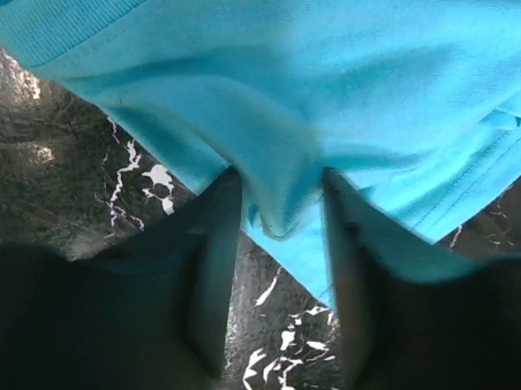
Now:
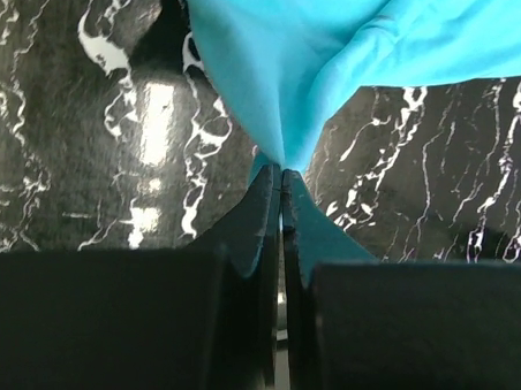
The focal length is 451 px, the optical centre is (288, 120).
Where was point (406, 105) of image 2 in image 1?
hidden
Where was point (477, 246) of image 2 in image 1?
hidden
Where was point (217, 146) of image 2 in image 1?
hidden
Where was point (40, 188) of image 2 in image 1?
out of view
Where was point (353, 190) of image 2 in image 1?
[288, 331]
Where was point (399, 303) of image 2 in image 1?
on the gripper
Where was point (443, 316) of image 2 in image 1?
on the gripper
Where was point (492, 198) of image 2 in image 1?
out of view
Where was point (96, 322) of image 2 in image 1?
on the gripper
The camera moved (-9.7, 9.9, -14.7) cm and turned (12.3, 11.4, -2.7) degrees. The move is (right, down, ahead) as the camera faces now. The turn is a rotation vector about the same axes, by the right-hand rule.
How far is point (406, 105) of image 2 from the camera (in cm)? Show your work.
Same point in image 1: hidden, so can't triangulate
Depth ~ 34.0 cm
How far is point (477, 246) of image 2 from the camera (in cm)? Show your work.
Same point in image 1: hidden, so can't triangulate
Depth ~ 43.2 cm
